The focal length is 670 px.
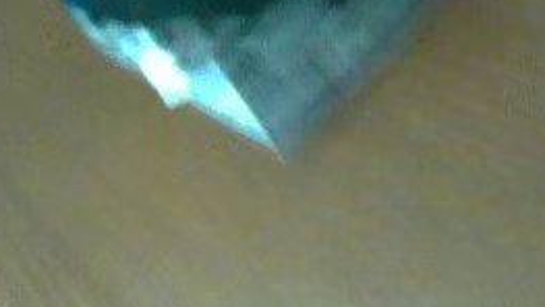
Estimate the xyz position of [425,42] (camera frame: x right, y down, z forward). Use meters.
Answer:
(0.067, -0.048, 0.287)

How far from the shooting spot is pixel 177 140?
36.6cm

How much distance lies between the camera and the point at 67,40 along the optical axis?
476 mm

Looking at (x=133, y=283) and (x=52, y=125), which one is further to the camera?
(x=52, y=125)

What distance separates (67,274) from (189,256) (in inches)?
3.64

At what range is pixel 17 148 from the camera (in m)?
0.466

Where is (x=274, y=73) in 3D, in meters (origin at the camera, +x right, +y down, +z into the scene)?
(0.001, -0.037, 0.306)

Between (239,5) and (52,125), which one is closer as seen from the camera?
(239,5)

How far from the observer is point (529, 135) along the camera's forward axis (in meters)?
0.245

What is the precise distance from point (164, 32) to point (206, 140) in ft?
0.196

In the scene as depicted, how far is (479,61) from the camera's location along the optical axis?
26.7 centimetres

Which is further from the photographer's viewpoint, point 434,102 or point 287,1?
point 287,1

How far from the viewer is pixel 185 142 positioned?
361 mm

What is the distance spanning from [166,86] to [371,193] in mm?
133

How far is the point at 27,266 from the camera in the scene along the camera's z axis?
16.14 inches

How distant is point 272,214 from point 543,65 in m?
0.133

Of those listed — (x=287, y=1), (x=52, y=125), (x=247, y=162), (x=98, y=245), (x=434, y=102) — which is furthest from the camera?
(x=52, y=125)

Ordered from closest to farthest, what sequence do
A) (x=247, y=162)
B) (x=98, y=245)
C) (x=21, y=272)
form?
1. (x=247, y=162)
2. (x=98, y=245)
3. (x=21, y=272)

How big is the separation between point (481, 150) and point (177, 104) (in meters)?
0.182

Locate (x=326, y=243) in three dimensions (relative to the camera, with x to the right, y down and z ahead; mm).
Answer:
(23, 37, 285)

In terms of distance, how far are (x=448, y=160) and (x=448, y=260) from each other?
0.127 feet

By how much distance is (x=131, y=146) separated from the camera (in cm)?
38.9

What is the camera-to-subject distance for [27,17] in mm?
524
